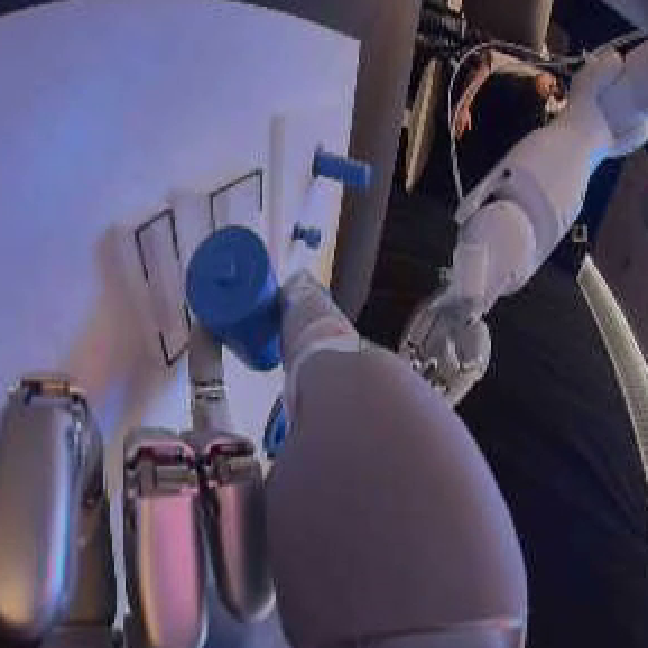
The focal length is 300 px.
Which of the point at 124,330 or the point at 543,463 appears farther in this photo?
the point at 543,463

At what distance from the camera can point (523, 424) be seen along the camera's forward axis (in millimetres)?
1088

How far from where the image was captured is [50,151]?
63 millimetres

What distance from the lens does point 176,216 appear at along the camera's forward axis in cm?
10.7

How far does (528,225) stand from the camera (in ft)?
1.009

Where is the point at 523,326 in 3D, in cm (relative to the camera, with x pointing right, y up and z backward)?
(109.9, 3.4, -149.8)

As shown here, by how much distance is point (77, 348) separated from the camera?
0.087 metres

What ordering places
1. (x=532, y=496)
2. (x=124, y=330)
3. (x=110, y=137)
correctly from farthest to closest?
1. (x=532, y=496)
2. (x=124, y=330)
3. (x=110, y=137)

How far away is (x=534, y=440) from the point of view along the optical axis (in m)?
1.051

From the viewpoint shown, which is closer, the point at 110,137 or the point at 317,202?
the point at 110,137

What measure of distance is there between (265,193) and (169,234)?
0.295 ft

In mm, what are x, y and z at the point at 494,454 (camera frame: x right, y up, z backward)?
(639, -350, -982)

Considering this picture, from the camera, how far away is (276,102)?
0.555 ft

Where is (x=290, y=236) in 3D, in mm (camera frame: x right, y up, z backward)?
(-25, 54, -231)

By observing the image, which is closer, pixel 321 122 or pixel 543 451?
pixel 321 122

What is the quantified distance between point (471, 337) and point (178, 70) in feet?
1.144

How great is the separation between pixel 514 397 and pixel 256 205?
1358 millimetres

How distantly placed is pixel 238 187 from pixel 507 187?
0.347 meters

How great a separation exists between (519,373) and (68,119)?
1.569 meters

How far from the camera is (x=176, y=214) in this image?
0.350 feet

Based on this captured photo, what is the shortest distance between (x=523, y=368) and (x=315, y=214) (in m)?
1.427

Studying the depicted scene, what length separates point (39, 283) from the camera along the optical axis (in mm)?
68

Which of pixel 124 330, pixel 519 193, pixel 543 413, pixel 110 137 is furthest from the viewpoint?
pixel 543 413
